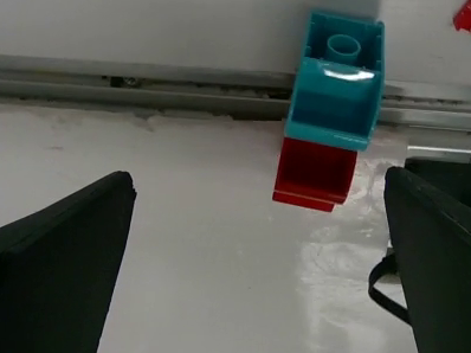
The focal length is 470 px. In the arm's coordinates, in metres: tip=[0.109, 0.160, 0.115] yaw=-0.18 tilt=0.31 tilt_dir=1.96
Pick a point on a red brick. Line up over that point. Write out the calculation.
Red brick: at (310, 175)
Spot straight below the gripper: (297, 41)
Gap right in the picture ~ 0.013 m
Gap up in the picture ~ -0.038 m
Picture right, in the arm's axes = (cos(yaw), sin(yaw)) = (cos(-0.18), sin(-0.18)) = (0.984, -0.179)
Picture up, in the arm's axes = (-sin(yaw), cos(yaw)) = (0.179, 0.984)
Move = gap right * picture right + gap up * picture up = 0.013 * (0.984, -0.179) + (-0.038) * (0.179, 0.984) = (0.006, -0.040) m
New position = tip + move = (0.109, 0.160) + (0.006, -0.040) = (0.115, 0.120) m
Distance to move = sqrt(0.006**2 + (-0.040)**2) = 0.040 m
Lined up already (within 0.02 m)? 0.040 >= 0.02, so no
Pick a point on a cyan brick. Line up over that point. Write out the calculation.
Cyan brick: at (337, 72)
Spot straight below the gripper: (297, 41)
Gap right in the picture ~ 0.022 m
Gap up in the picture ~ 0.014 m (measured in the arm's xy plane; from this camera angle, the point appears below the landing spot)
Picture right, in the arm's axes = (cos(yaw), sin(yaw)) = (cos(-0.18), sin(-0.18)) = (0.984, -0.179)
Picture up, in the arm's axes = (-sin(yaw), cos(yaw)) = (0.179, 0.984)
Move = gap right * picture right + gap up * picture up = 0.022 * (0.984, -0.179) + 0.014 * (0.179, 0.984) = (0.024, 0.010) m
New position = tip + move = (0.109, 0.160) + (0.024, 0.010) = (0.133, 0.170) m
Distance to move = sqrt(0.024**2 + 0.010**2) = 0.026 m
Lined up already (within 0.02 m)? 0.026 >= 0.02, so no
